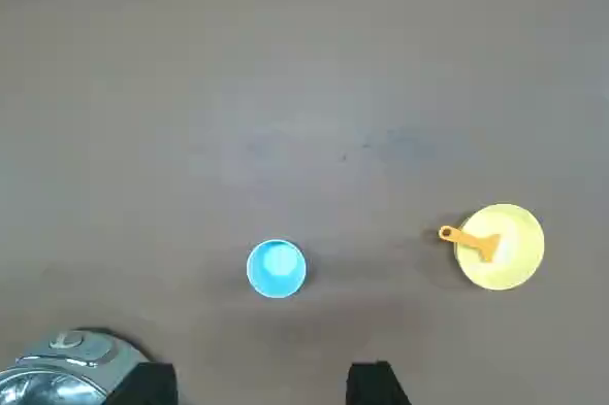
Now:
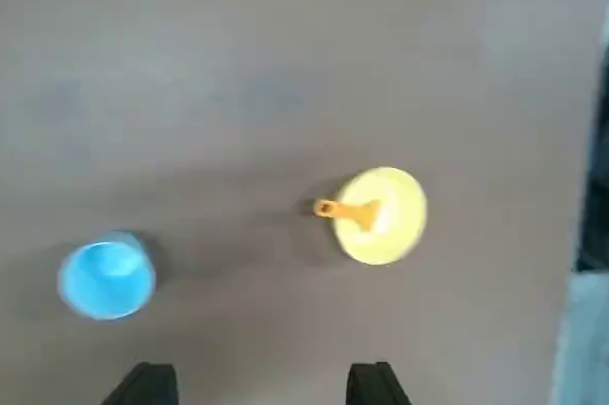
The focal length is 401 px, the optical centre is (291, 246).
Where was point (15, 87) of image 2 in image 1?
[237, 135]
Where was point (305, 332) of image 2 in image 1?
[422, 345]
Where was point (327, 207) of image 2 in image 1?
[449, 232]
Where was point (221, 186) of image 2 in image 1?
[363, 210]
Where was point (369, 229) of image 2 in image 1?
[489, 260]
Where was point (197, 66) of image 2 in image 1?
[355, 122]
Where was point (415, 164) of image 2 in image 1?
[537, 205]
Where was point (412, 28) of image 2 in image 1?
[536, 91]
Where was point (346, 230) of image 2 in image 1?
[465, 255]
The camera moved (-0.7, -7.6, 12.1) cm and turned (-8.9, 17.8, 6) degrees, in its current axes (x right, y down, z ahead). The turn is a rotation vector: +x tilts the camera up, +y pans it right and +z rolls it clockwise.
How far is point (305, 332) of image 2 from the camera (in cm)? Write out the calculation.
Same point in image 1: (422, 345)
Lens distortion: small
With the camera's turn undone = (422, 345) rotated by (8.9, -17.8, -6) degrees = (297, 270)
Disparity in y = 270 - 332 = -62 px
Pixels from centre = 270 - 246 = 24 px
Depth = (focal length * move down - pixels from centre * move ahead) / disparity = (401 * (-7.6) - 24 * 12.1) / (-62) = (-3047.6 - 290.4) / (-62) = -3338 / (-62) = 53.8 cm
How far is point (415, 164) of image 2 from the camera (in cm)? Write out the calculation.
Same point in image 1: (537, 205)
Lens distortion: small
With the camera's turn undone = (537, 205) rotated by (8.9, -17.8, -6) degrees = (386, 132)
Disparity in y = 132 - 164 = -32 px
Pixels from centre = 132 - 246 = -114 px
Depth = (focal length * move down - pixels from centre * move ahead) / disparity = (401 * (-7.6) - (-114) * 12.1) / (-32) = (-3047.6 - (-1379.4)) / (-32) = -1668.2 / (-32) = 52.1 cm
